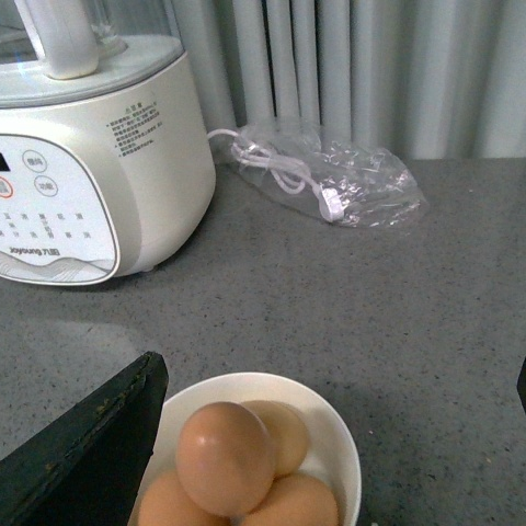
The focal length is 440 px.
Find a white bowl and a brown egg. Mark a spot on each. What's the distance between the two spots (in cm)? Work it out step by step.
White bowl: pixel (331, 460), depth ≈ 22.3 cm
Brown egg: pixel (226, 457), depth ≈ 18.0 cm
Difference in the image plane ≈ 5.1 cm
Depth difference = 22.3 - 18.0 = 4.3 cm
Straight-line distance = √(difference in the image plane² + depth difference²) = √(5.1² + 4.3²) = 6.7 cm
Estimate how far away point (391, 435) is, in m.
0.264
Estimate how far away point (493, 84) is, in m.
0.520
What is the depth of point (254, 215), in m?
0.478
